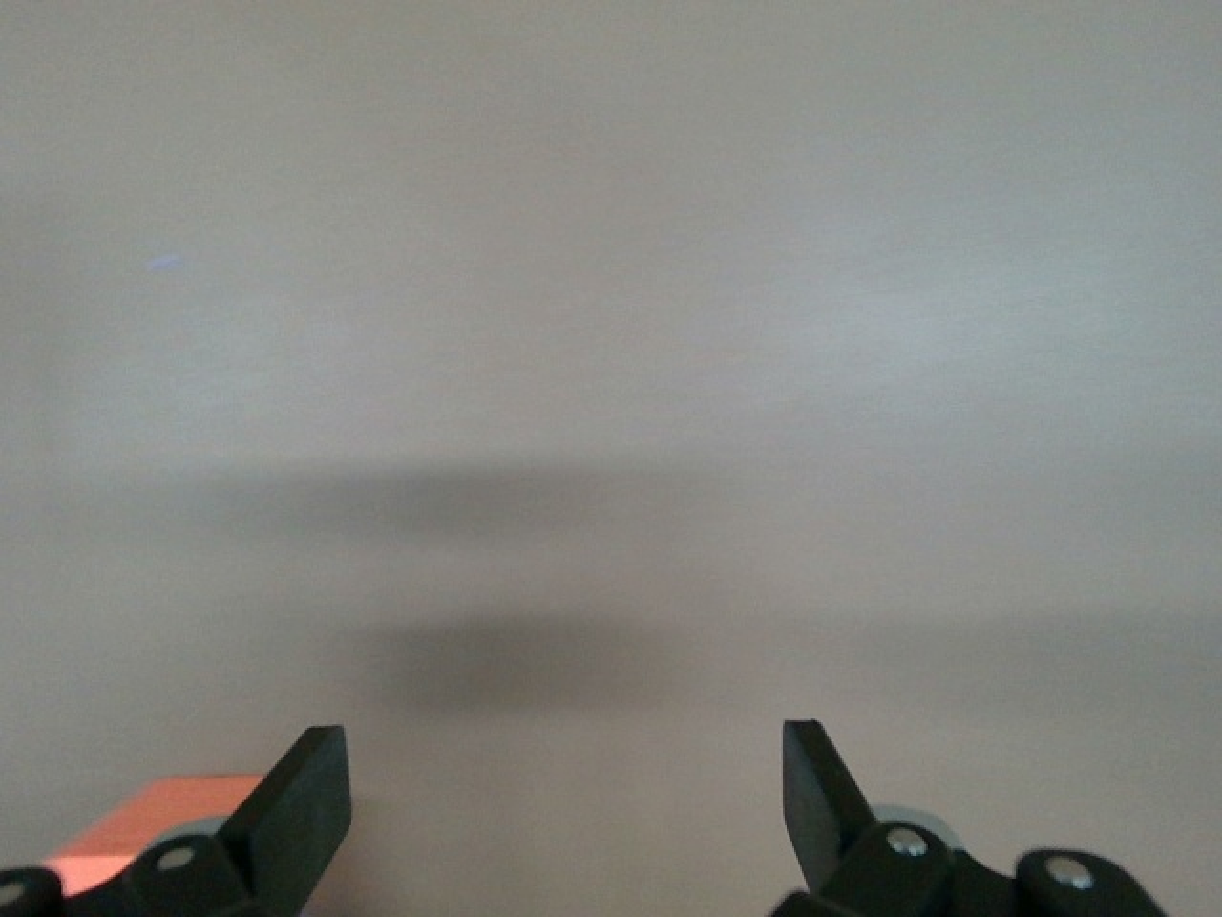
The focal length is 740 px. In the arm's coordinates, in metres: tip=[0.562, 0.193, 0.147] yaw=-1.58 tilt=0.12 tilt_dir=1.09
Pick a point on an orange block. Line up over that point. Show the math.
Orange block: pixel (167, 803)
Where the gripper would land: (623, 579)
Offset right in the image ≈ -0.199 m
Offset up in the image ≈ -0.097 m
Image right, in the arm's axes = (cos(yaw), sin(yaw)) = (cos(-1.58), sin(-1.58)) = (-0.009, -1.000)
Image up, in the arm's axes = (-sin(yaw), cos(yaw)) = (1.000, -0.009)
Move = offset right * image right + offset up * image up = -0.199 * (-0.009, -1.000) + (-0.097) * (1.000, -0.009) = (-0.095, 0.200) m
Target = tip + move = (0.562, 0.193) + (-0.095, 0.200) = (0.467, 0.393) m
Length of the move = sqrt((-0.095)^2 + 0.200^2) = 0.221 m
Lined up before the move (within 0.02 m)? 0.221 >= 0.02, so no
